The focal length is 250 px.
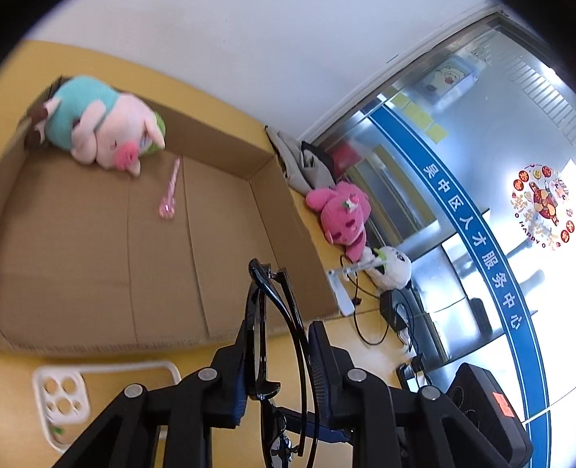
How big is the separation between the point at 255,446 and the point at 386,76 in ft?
4.054

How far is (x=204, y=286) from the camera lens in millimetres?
286

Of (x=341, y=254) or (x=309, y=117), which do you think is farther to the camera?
(x=309, y=117)

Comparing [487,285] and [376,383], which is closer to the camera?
[376,383]

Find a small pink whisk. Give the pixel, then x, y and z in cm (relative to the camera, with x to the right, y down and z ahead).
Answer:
[170,192], at (-16.5, -6.2, 32.0)

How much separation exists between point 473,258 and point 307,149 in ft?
2.351

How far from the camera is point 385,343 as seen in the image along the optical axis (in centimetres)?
57.2

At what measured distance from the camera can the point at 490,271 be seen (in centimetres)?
60.3

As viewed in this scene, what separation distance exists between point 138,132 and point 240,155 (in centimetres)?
23.2

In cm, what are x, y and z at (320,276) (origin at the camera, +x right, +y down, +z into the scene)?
(4.9, 6.3, 36.6)

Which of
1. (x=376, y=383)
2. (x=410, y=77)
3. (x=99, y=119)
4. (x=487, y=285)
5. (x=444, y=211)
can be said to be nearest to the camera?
(x=376, y=383)

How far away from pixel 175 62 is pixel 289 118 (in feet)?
1.680

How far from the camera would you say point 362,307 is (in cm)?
58.5

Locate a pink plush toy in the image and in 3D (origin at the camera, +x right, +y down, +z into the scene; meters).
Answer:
(341, 216), at (0.137, -0.046, 0.626)

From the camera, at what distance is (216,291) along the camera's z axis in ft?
0.968

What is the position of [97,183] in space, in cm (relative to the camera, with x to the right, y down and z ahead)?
(-23.8, -7.2, 24.1)

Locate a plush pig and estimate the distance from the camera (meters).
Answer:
[106, 123], 0.214 meters

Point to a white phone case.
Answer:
[63, 397]

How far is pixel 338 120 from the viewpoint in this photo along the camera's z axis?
1024 mm

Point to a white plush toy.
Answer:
[393,268]

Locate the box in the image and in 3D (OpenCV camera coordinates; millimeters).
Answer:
(78,264), at (-205, 23, 178)

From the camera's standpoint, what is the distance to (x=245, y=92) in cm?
78.1

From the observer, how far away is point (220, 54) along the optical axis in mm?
622
